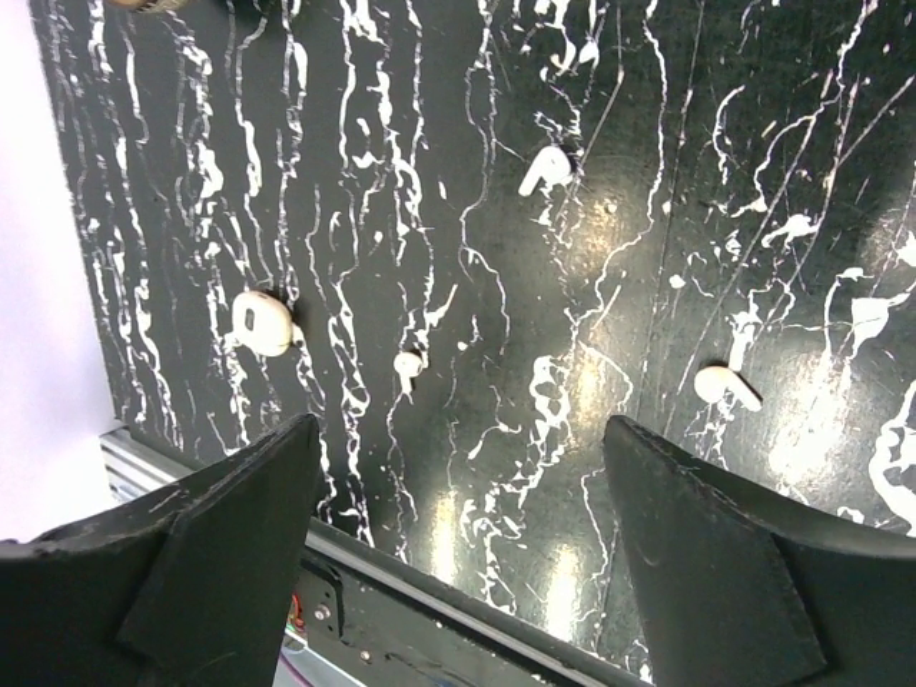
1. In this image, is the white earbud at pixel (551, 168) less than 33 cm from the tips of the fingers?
Yes.
